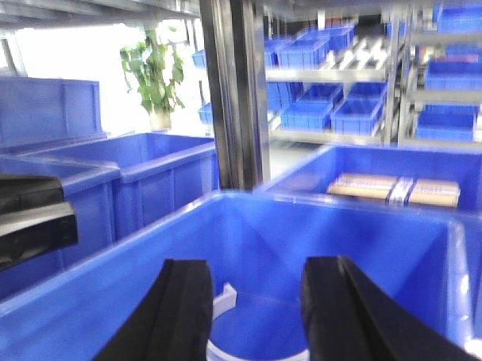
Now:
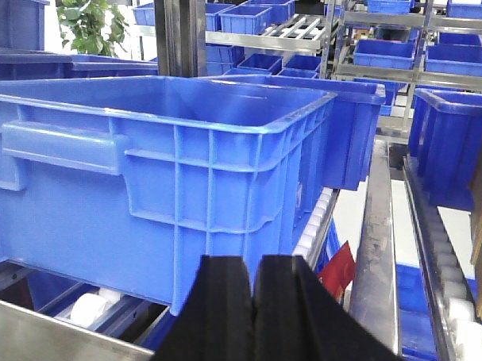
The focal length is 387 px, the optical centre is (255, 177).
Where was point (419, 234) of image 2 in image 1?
out of view
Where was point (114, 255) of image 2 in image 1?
out of view
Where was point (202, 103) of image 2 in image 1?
[271, 226]
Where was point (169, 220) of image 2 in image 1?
out of view
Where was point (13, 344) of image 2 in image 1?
out of view
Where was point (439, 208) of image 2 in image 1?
out of view
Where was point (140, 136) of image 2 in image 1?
out of view
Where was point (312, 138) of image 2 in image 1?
hidden
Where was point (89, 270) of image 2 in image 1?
out of view
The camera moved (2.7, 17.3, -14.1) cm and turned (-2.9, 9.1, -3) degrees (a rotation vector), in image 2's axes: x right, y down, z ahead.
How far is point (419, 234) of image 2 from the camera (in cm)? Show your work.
In image 1: out of view, so can't triangulate
Depth ≈ 59.3 cm
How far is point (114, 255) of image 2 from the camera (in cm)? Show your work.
In image 1: out of view, so can't triangulate
Depth ≈ 33.2 cm
